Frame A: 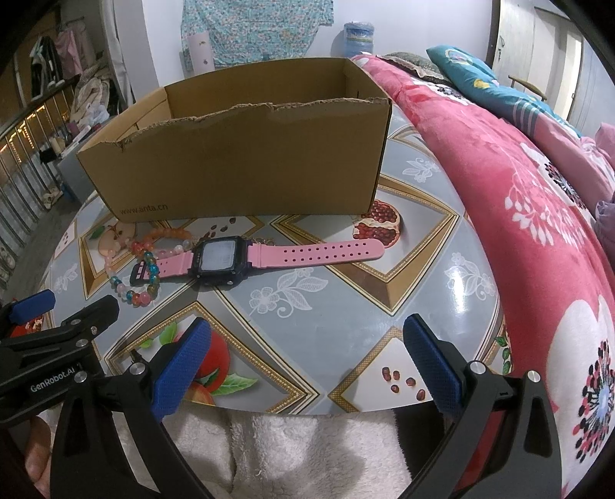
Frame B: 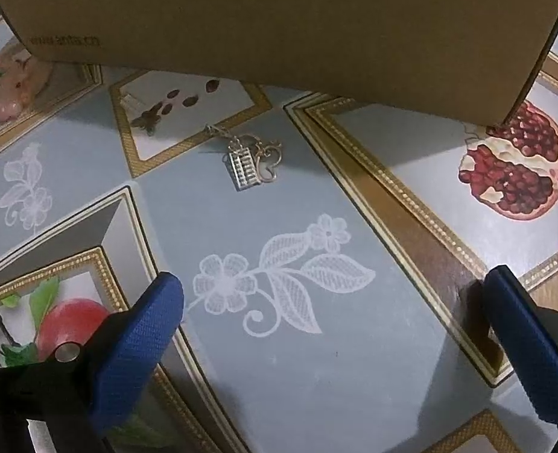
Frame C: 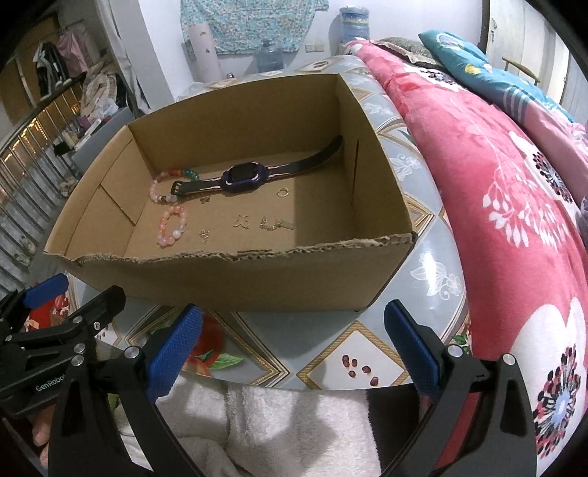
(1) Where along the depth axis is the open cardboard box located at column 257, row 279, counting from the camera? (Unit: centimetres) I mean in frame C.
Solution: 11.4 centimetres
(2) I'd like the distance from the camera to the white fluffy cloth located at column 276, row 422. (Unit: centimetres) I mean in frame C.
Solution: 15.1 centimetres
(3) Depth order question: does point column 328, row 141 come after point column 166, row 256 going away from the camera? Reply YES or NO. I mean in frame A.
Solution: NO
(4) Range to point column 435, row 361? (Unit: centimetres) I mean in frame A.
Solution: 7.4 centimetres
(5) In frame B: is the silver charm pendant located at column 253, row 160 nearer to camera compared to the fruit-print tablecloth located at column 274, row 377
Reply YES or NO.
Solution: NO
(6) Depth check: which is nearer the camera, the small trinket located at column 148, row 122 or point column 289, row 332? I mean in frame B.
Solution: Point column 289, row 332
